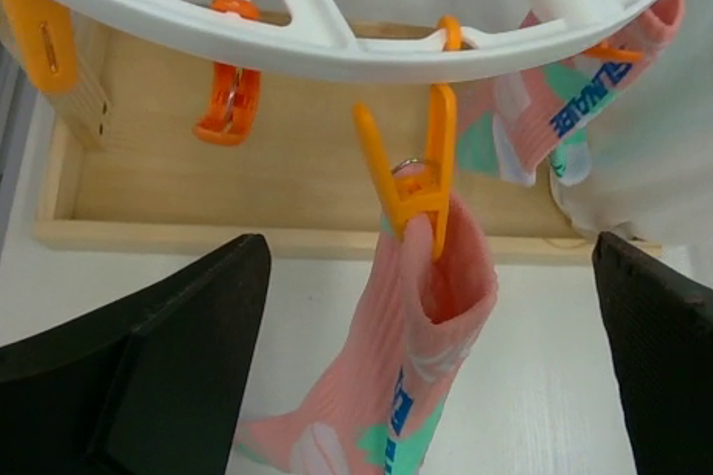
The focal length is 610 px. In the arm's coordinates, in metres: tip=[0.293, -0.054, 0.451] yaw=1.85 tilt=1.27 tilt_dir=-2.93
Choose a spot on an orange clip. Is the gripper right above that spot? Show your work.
Orange clip: pixel (418, 177)
Where the gripper would land: (413, 262)
Error right in the image ≈ 0.000 m
Error up in the image ≈ 0.022 m
Image right, in the arm's axes = (cos(yaw), sin(yaw)) = (cos(1.85), sin(1.85)) = (-0.276, 0.961)
Image up, in the arm's axes = (-sin(yaw), cos(yaw)) = (-0.961, -0.276)
Move = error right × image right + error up × image up = 0.000 × (-0.276, 0.961) + 0.022 × (-0.961, -0.276) = (-0.021, -0.006) m
New position = tip + move = (0.293, -0.054) + (-0.021, -0.006) = (0.272, -0.060) m
Length of the move = √((-0.021)² + (-0.006)²) = 0.022 m
Lined up (within 0.02 m)? 0.022 ≥ 0.02, so no
